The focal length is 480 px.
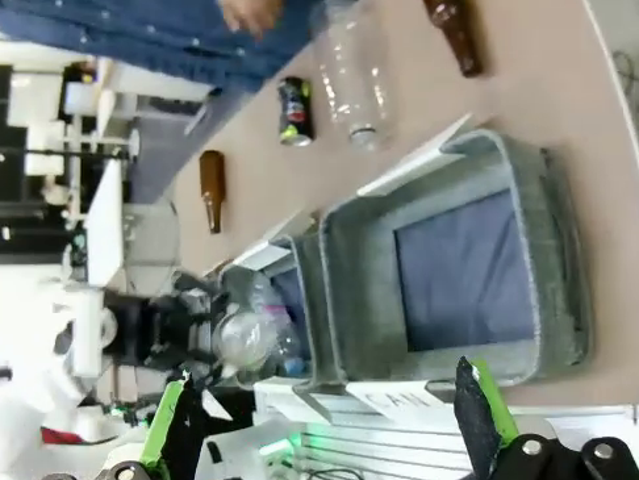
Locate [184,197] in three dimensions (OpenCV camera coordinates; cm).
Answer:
(-38.2, -12.2, 132.6)

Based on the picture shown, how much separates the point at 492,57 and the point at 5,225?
6293 millimetres

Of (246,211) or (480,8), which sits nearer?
(480,8)

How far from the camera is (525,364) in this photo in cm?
43.2

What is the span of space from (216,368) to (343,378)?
0.529 feet

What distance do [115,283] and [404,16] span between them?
2033 millimetres

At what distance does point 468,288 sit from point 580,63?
0.915 ft

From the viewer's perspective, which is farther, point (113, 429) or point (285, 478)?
point (113, 429)

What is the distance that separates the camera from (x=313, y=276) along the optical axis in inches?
25.69

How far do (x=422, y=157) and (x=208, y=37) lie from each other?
1.755 feet

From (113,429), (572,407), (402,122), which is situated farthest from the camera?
(113,429)

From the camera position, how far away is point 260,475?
1.047 m

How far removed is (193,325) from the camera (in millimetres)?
483

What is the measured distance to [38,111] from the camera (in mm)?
5326

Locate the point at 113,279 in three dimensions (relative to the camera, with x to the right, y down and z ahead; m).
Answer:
(-1.016, 0.186, 2.217)

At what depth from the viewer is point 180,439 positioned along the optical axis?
120 mm

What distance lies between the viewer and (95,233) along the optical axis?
261.2cm

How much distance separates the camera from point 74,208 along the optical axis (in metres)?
5.147

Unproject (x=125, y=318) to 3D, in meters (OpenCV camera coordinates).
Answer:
(-0.199, 0.079, 0.459)

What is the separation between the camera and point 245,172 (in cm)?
100.4

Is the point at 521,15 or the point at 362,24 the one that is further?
the point at 362,24

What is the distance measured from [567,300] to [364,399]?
9.95 inches

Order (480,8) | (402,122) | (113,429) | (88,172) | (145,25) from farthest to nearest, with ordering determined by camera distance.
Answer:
(88,172) > (113,429) > (145,25) > (402,122) > (480,8)
